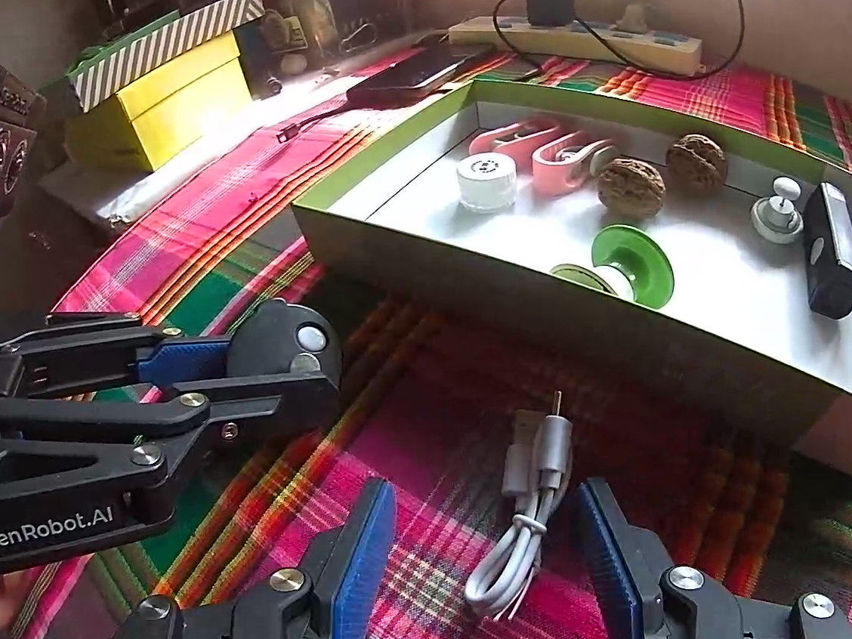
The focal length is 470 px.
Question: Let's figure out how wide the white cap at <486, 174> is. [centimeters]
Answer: 2.6 centimeters.

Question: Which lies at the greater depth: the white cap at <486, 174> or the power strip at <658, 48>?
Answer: The power strip.

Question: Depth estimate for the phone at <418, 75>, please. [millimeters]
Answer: 318 millimeters.

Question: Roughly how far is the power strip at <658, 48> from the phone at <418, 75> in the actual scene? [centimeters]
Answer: 21.1 centimeters.

